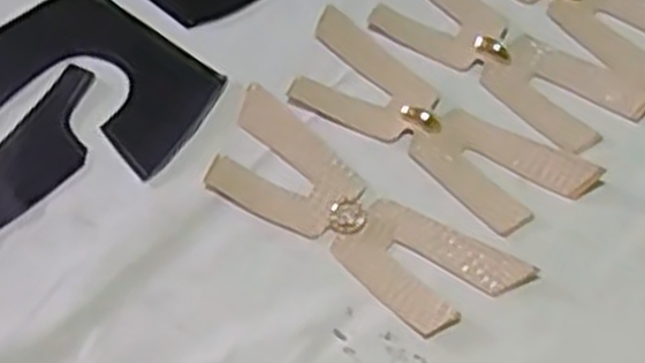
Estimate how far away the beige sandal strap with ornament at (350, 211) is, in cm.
59.9
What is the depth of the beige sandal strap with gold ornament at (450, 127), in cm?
63.0
